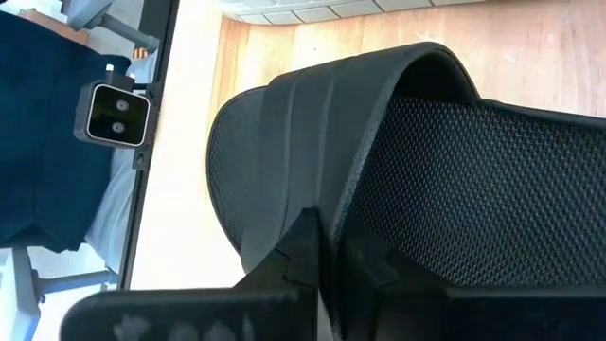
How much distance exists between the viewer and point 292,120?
132 millimetres

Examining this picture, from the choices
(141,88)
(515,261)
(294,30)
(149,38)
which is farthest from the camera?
(149,38)

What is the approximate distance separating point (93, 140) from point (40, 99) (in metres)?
0.48

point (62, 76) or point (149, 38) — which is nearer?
point (62, 76)

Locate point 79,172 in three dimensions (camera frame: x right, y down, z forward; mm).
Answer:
(-445, 7, 609)

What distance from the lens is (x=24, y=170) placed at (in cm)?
55.4

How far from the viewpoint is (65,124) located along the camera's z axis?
23.16 inches

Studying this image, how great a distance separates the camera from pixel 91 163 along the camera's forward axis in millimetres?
620

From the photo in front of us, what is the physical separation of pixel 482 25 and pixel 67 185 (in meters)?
0.72

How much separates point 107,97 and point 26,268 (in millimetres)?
606

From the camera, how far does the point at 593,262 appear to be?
10.5 centimetres

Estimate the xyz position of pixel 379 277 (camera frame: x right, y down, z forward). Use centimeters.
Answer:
(1.6, 2.2, 6.2)

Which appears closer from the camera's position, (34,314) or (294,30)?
(294,30)

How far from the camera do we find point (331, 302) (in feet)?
0.30

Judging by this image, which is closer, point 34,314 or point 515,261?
point 515,261

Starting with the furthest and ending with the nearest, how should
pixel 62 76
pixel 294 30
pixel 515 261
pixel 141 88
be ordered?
1. pixel 62 76
2. pixel 141 88
3. pixel 294 30
4. pixel 515 261

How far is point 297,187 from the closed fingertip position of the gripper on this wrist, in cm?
2.0

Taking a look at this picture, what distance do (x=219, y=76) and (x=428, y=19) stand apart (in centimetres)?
15.1

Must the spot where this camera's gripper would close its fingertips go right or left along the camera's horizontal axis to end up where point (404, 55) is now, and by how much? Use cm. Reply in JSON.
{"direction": "right", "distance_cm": 2.1}

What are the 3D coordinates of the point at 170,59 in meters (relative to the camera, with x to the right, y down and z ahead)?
(-0.118, -0.099, 0.276)

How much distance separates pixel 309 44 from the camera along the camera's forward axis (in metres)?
0.19

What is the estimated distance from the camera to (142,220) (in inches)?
10.36

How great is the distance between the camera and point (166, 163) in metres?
0.26

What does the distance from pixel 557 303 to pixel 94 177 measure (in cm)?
74.8

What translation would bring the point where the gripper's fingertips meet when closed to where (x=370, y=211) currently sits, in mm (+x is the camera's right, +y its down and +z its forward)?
(21, 1, 32)

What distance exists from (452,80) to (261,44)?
14.0 cm

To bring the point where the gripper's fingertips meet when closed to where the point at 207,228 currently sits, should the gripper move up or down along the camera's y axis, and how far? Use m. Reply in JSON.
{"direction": "down", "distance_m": 0.024}
